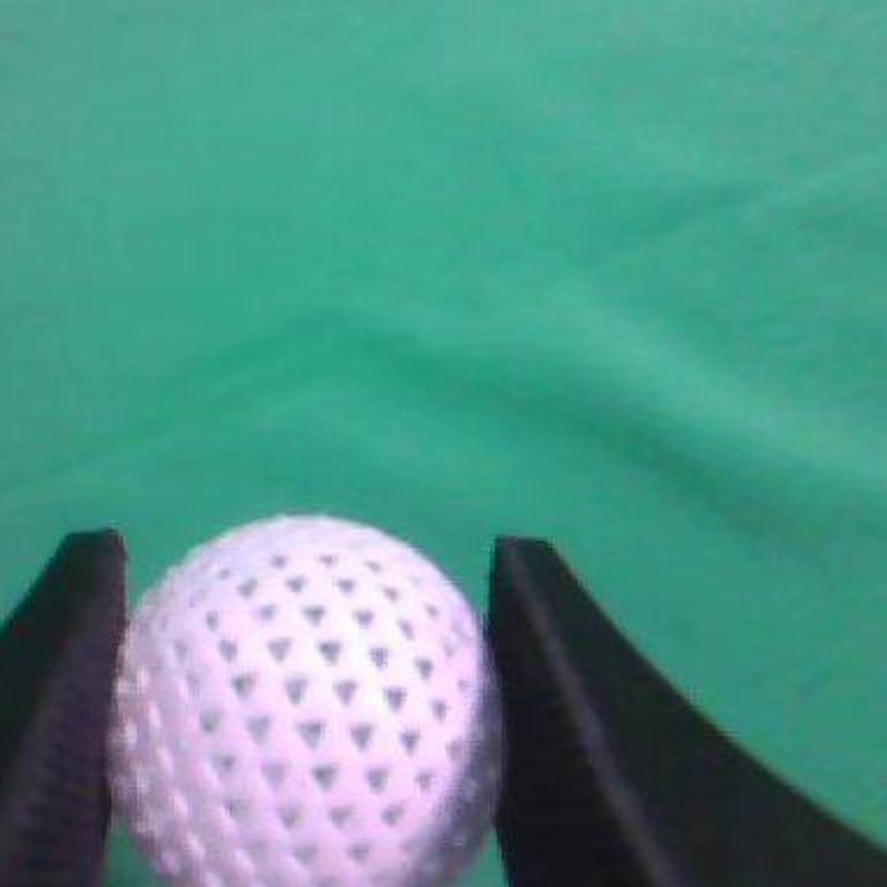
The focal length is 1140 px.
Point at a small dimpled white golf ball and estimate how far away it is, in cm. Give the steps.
Position in the image: (307, 727)
Opposite edges: (112, 720), (500, 720)
Size in the image = 500 − 112 = 388 px
True size ≈ 3.4 cm
Depth = focal length × true size ÷ size in the image = 1140 × 3.4 ÷ 388 = 10.0 cm
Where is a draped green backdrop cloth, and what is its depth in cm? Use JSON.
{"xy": [442, 177], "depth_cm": 23.1}
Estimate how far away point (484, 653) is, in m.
0.10
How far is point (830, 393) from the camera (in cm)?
22.8
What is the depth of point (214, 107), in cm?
23.5
